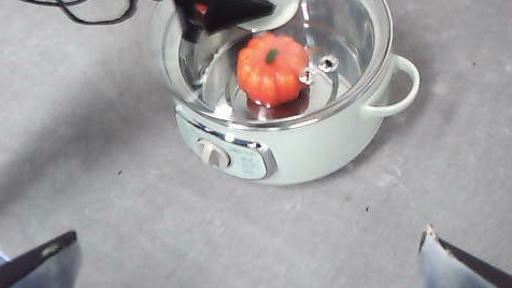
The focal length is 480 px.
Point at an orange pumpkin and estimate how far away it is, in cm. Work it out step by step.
Position in the image: (272, 61)
Endpoints: (266, 104), (276, 35)
Apparent size = √((276 − 266)² + (104 − 35)²) = 70 px
Real size ≈ 7.4 cm
Distance from the camera = focal length × real size / apparent size = 480 × 7.4 / 70 = 50.7 cm
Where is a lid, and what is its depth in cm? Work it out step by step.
Position in the image: (332, 12)
Endpoints: (153, 36), (390, 36)
Apparent size = 390 − 153 = 237 px
Real size ≈ 24.4 cm
Distance from the camera = focal length × real size / apparent size = 480 × 24.4 / 237 = 49.4 cm
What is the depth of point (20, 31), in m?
0.737
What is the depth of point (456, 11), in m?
0.649
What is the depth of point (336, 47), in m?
0.566
